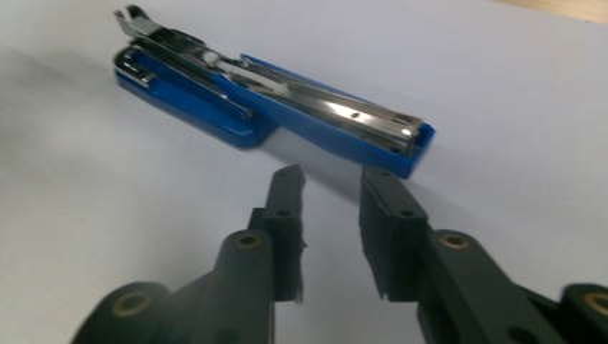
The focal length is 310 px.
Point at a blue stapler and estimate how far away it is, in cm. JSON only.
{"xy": [240, 96], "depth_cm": 16.4}
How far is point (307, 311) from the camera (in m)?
0.123
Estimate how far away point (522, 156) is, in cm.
15.9
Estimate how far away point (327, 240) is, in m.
0.140
